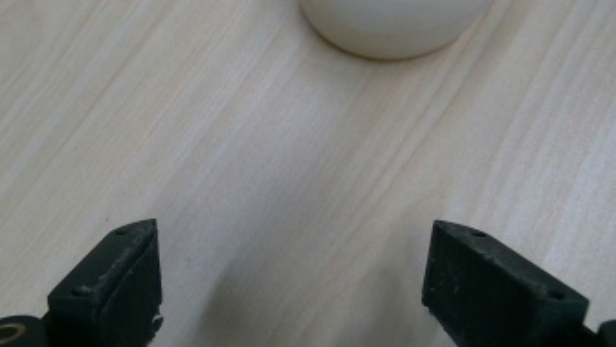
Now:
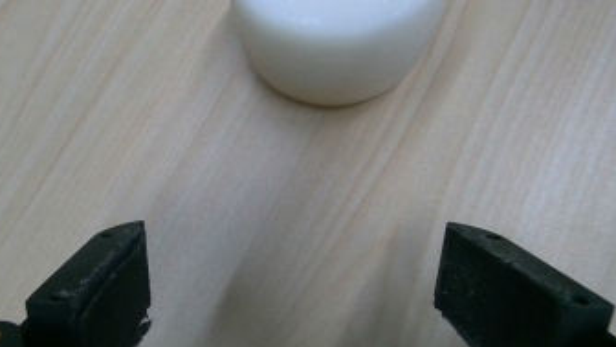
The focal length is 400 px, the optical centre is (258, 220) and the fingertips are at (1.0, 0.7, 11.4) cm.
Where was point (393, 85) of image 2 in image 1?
[451, 38]
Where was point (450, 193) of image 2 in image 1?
[501, 158]
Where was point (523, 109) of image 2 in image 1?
[583, 71]
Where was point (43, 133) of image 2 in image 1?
[84, 75]
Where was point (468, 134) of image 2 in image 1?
[524, 95]
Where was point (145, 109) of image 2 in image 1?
[192, 55]
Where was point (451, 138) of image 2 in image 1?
[506, 98]
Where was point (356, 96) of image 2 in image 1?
[414, 46]
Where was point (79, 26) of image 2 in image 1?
out of view
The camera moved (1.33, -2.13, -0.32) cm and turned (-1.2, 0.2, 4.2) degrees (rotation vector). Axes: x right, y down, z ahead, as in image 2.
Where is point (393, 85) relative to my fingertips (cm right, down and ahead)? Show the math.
Same point in image 1: (451, 38)
Lens distortion: small
Corrected for the turn = (451, 38) rotated by (1.2, -0.2, -4.2) degrees = (437, 14)
Shift in y = 14 - 85 = -71 px
Pixels from centre = 14 - 220 = -206 px
Depth = (focal length * move down - pixels from centre * move ahead) / shift = (400 * (-2.13) - (-206) * (-0.32)) / (-71) = (-852 - 65.92) / (-71) = -917.92 / (-71) = 12.9 cm
Right of the camera = (x - centre x) * depth / focal length = (393 - 258) * 12.9 / 400 = 4.4 cm
Down from the camera = (y - centre y) * depth / focal length = (85 - 220) * 12.9 / 400 = -4.4 cm
Offset = (right, down, depth) - fingertips = (4.4, -4.4, 12.9) - (1.0, 0.7, 11.4) = (3.4, -5.1, 1.5) cm
Between the fingers? no
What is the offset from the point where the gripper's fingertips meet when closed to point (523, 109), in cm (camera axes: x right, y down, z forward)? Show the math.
Same point in image 1: (583, 71)
Lens distortion: small
Corrected for the turn = (583, 71) rotated by (1.2, -0.2, -4.2) degrees = (571, 38)
Shift in y = 38 - 109 = -71 px
Pixels from centre = 38 - 220 = -182 px
Depth = (focal length * move down - pixels from centre * move ahead) / shift = (400 * (-2.13) - (-182) * (-0.32)) / (-71) = (-852 - 58.24) / (-71) = -910.24 / (-71) = 12.8 cm
Right of the camera = (x - centre x) * depth / focal length = (523 - 258) * 12.8 / 400 = 8.5 cm
Down from the camera = (y - centre y) * depth / focal length = (109 - 220) * 12.8 / 400 = -3.6 cm
Offset = (right, down, depth) - fingertips = (8.5, -3.6, 12.8) - (1.0, 0.7, 11.4) = (7.5, -4.3, 1.4) cm
Between the fingers? no
